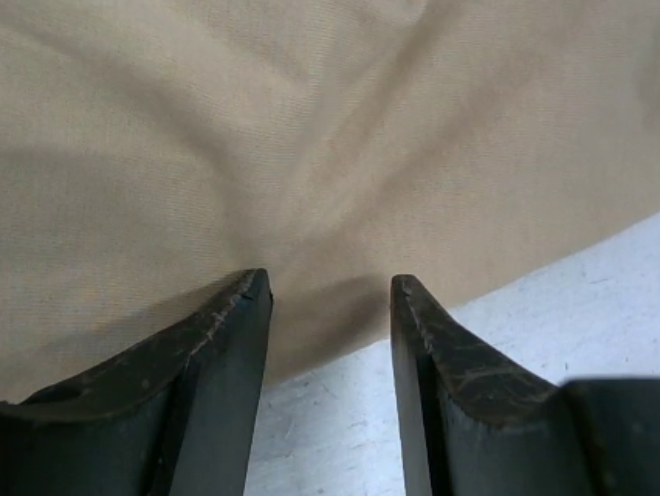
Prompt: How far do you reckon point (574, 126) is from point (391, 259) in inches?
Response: About 2.8 inches

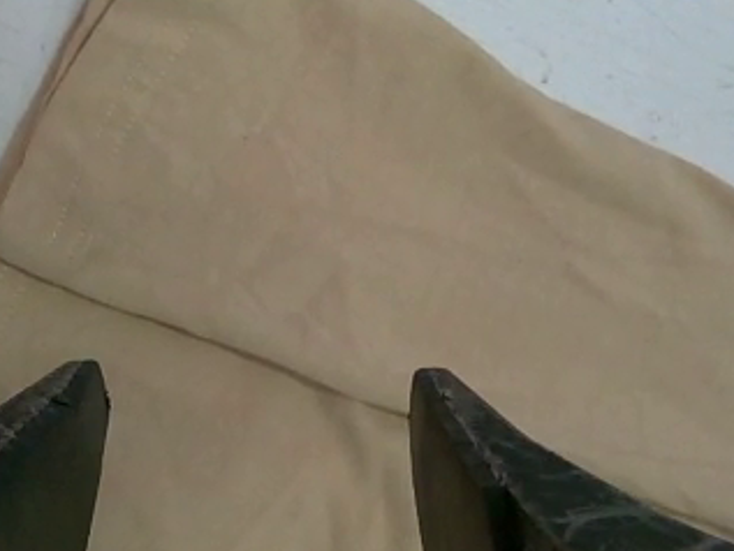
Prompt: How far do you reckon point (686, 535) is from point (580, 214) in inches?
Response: About 8.7 inches

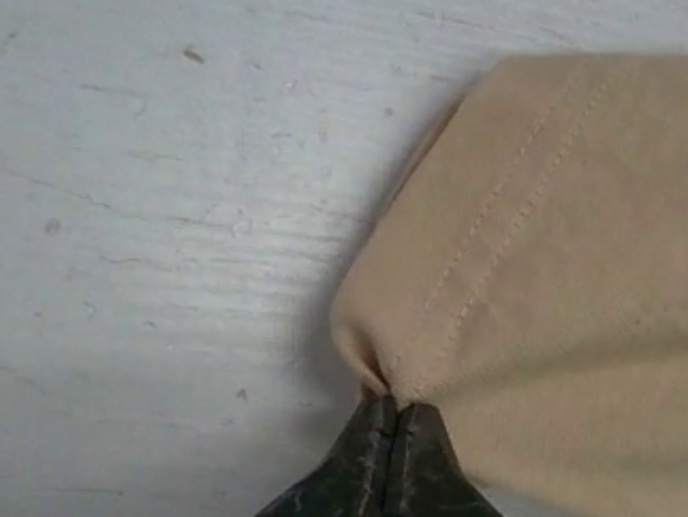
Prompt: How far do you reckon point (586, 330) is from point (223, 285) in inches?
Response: About 2.9 inches

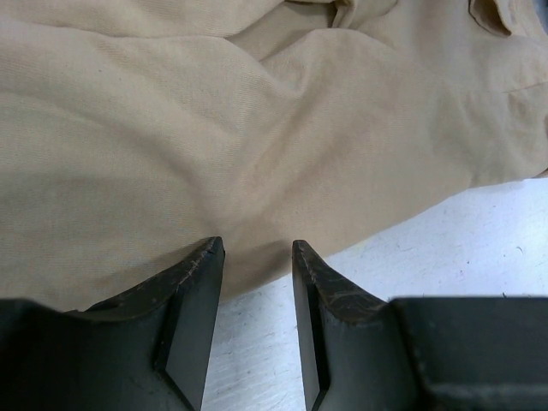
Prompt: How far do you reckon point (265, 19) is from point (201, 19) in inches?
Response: About 1.5 inches

